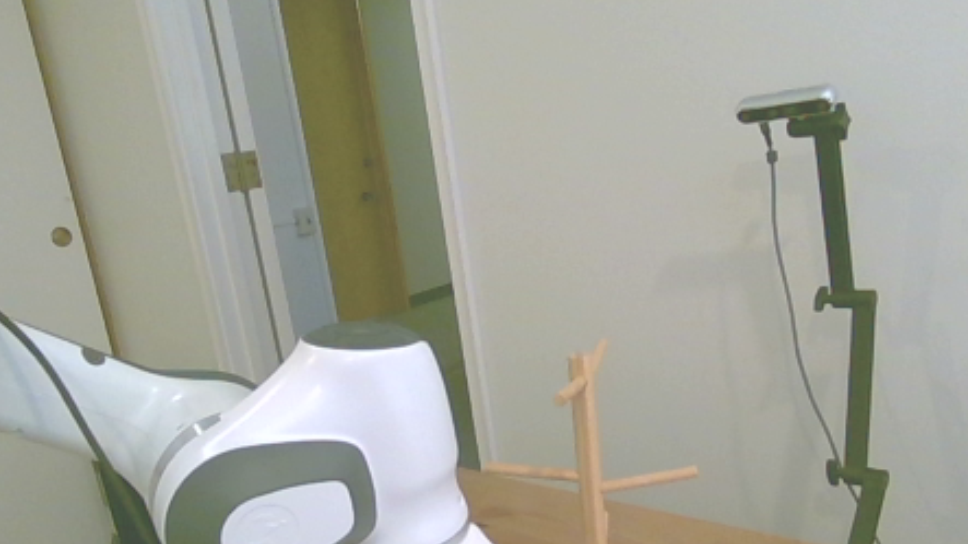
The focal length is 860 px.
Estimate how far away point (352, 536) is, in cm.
46.6
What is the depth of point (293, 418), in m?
0.46
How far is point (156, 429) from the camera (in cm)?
50.8
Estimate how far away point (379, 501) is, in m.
0.48
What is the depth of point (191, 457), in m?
0.45
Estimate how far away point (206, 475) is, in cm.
43.4
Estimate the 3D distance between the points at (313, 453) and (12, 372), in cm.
17.5
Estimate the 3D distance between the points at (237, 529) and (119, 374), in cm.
14.5
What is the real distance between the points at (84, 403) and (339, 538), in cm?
17.5
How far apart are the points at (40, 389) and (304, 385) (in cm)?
15.3
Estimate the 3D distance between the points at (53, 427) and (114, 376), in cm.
4.3
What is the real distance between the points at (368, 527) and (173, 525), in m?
0.10
